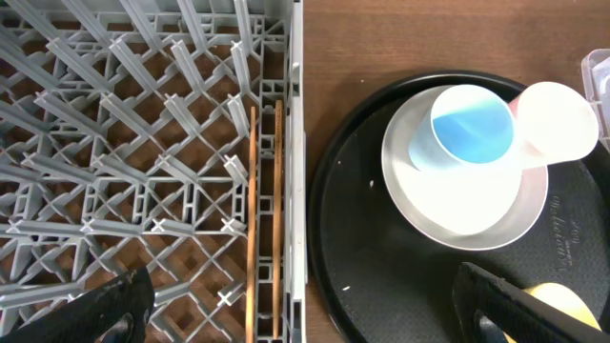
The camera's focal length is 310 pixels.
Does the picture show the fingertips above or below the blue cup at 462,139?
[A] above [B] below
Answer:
[B]
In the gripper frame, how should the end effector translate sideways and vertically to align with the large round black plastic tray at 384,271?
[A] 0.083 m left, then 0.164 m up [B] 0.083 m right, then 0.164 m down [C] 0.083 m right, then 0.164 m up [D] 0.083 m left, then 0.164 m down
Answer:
[B]
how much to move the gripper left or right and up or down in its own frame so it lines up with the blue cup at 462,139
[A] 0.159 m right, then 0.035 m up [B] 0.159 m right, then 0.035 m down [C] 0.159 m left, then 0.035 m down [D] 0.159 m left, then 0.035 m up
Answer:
[B]
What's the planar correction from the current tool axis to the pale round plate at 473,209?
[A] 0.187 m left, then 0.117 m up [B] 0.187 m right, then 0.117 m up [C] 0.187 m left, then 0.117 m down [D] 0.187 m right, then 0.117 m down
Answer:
[D]
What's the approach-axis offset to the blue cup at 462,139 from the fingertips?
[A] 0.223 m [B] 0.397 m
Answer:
[A]
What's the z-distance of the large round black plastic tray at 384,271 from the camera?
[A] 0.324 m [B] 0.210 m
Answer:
[A]
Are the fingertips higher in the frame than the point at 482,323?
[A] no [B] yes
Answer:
[B]
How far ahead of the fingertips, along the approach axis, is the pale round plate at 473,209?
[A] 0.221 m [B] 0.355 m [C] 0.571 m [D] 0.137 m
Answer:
[A]
